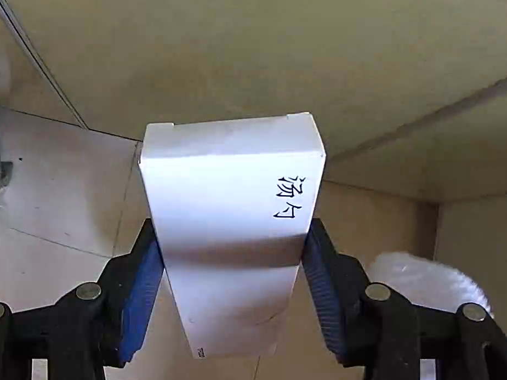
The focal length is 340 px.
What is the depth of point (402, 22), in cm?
19.9
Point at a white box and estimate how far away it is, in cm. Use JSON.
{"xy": [232, 191], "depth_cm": 9.3}
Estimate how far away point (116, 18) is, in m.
0.249
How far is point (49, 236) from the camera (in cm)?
47.4
